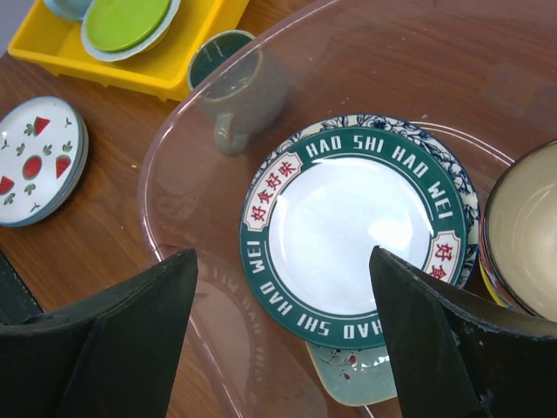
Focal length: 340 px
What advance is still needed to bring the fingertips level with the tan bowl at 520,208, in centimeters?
6.6
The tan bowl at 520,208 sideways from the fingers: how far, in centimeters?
right: 15.8
